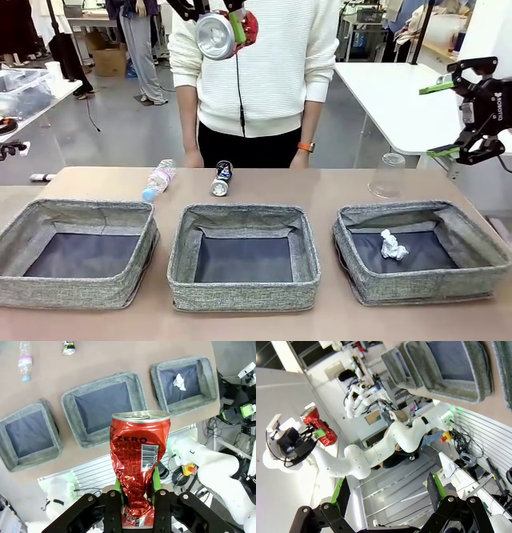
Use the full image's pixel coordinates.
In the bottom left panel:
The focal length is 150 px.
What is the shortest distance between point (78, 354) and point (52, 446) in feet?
1.26

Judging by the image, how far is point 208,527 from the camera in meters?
0.07

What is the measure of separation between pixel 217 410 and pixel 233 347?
2061 mm

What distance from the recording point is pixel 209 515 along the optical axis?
7.8 centimetres

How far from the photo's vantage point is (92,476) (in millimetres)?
819

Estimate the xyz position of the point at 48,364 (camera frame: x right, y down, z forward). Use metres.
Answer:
(-0.307, -0.286, 0.437)

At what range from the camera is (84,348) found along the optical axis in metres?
0.46

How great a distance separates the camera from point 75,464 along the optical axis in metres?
0.61

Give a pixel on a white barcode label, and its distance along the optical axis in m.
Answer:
(147, 456), 0.114 m

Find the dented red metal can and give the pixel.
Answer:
(138, 473)

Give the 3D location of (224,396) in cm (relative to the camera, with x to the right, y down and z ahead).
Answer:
(126.8, -57.6, 160.0)

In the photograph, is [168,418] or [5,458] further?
[5,458]

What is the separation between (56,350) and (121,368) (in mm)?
270

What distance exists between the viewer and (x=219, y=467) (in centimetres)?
54.1

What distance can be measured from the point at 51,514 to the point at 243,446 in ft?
10.89

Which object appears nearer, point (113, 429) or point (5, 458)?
point (113, 429)

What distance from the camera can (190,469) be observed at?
35.87 inches

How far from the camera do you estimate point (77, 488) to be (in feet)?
2.64

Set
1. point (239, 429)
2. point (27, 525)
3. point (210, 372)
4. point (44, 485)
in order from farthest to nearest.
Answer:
point (239, 429) → point (27, 525) → point (44, 485) → point (210, 372)
